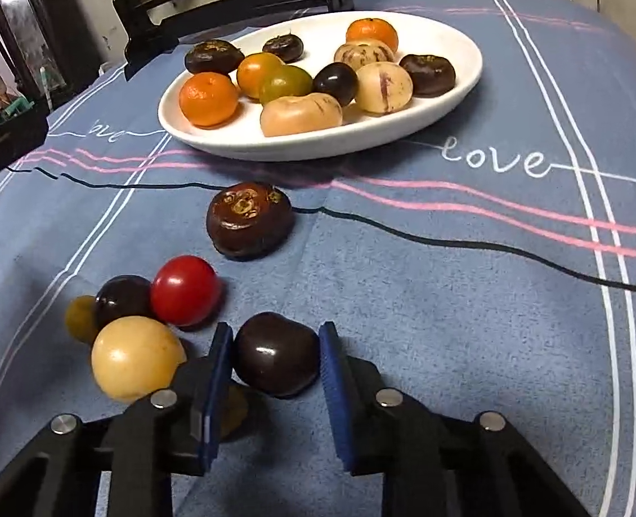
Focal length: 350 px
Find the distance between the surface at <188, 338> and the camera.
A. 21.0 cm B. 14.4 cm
B

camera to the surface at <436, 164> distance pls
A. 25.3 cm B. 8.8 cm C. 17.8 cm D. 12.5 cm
C

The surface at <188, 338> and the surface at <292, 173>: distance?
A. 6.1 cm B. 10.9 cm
B

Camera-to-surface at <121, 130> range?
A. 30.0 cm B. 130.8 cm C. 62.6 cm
A

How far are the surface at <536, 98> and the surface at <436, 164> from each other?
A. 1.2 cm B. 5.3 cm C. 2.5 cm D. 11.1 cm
D

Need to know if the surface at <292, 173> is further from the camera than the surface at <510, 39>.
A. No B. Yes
A

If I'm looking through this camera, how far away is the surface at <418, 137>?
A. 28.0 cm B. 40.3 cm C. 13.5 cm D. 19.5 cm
D

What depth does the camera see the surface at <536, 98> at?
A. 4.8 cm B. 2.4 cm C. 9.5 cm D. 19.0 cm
D

